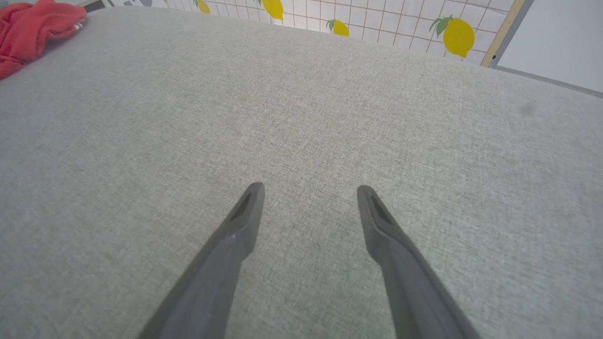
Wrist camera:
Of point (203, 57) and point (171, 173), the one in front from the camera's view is point (171, 173).
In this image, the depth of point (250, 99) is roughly 0.19 meters.
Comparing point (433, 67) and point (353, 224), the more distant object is point (433, 67).
